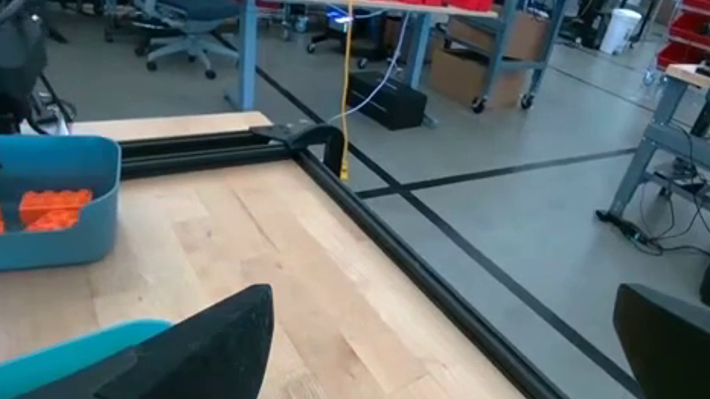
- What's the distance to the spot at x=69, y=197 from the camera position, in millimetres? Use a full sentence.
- The distance between the lens and the spot at x=69, y=197 is 538 millimetres.
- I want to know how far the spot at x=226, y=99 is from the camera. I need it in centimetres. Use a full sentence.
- Looking through the camera, the spot at x=226, y=99 is about 330.7 centimetres away.
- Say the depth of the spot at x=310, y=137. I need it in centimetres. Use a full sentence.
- From the viewpoint of this photo, the spot at x=310, y=137 is 76.6 centimetres away.
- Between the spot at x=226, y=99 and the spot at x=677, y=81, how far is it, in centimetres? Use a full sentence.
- Going straight from the spot at x=677, y=81 to the spot at x=226, y=99 covers 258.8 centimetres.
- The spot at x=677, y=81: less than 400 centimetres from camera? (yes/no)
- Yes
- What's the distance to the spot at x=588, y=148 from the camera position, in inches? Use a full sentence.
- Along the camera's viewing axis, the spot at x=588, y=148 is 137.0 inches out.
